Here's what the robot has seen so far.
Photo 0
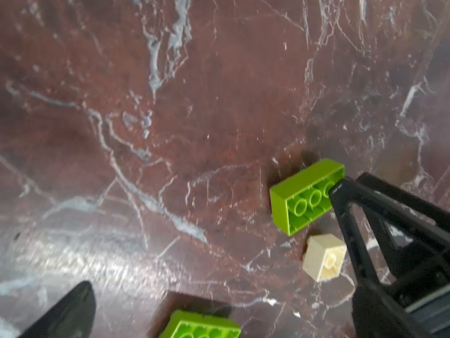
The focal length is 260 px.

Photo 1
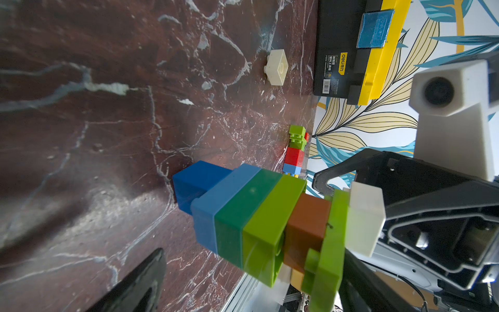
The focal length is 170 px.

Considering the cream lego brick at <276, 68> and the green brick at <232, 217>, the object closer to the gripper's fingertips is the green brick.
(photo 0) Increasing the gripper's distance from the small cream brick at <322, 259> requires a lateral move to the left.
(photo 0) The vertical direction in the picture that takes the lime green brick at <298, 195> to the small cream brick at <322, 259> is down.
